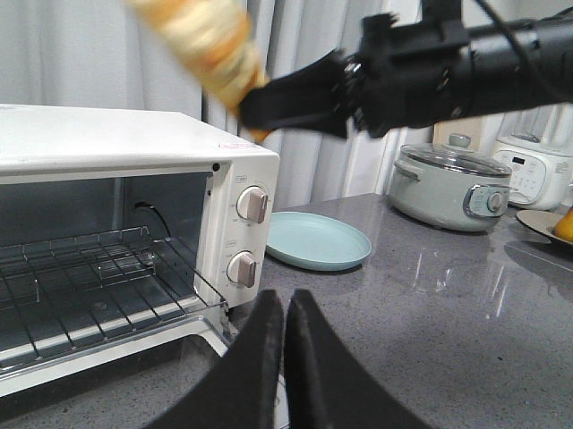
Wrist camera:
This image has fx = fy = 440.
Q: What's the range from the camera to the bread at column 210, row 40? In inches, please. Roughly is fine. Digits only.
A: 11
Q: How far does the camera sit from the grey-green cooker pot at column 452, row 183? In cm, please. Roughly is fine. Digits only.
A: 85
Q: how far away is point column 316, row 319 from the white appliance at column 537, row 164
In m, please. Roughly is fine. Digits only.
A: 1.16
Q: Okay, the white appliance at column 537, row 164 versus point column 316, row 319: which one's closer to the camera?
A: point column 316, row 319
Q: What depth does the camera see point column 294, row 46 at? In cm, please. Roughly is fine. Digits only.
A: 74
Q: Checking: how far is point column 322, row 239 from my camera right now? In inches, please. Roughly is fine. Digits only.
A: 29
